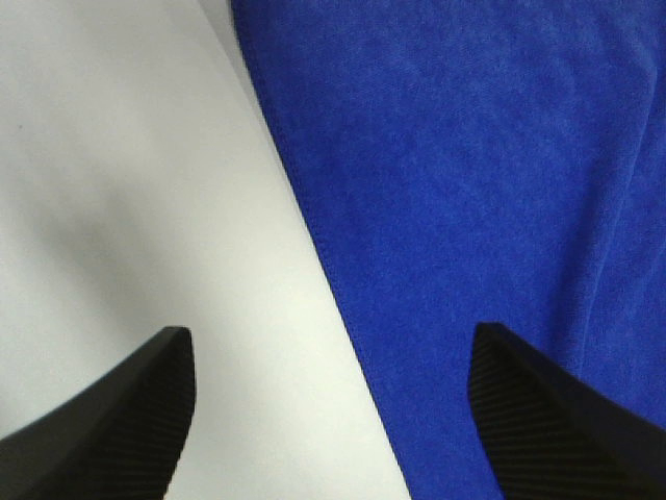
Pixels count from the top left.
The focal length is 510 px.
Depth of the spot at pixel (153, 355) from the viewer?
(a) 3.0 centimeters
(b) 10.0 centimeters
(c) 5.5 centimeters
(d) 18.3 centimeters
b
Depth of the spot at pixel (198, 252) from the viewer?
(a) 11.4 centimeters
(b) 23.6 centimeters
b
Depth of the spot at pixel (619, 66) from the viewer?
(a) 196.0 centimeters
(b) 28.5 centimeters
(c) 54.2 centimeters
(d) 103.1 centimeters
b
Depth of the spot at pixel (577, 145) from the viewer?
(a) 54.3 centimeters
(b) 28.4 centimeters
b
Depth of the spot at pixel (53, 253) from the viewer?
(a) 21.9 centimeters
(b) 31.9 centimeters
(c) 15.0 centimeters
a
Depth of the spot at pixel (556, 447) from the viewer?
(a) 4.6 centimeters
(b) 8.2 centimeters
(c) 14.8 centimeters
b
